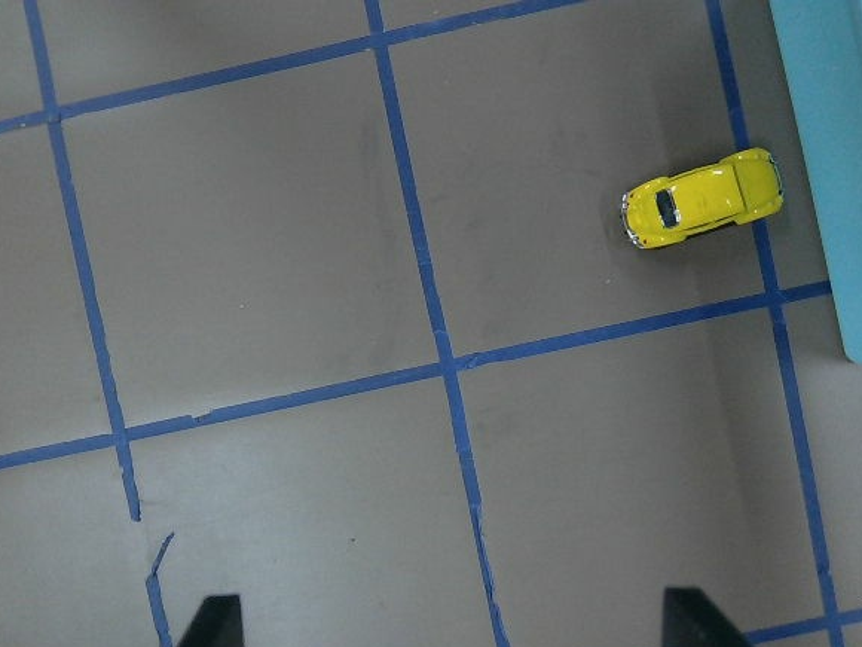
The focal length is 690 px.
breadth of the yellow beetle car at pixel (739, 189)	4.1 centimeters.
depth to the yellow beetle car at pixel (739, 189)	45.7 centimeters.
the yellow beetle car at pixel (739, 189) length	10.9 centimeters.
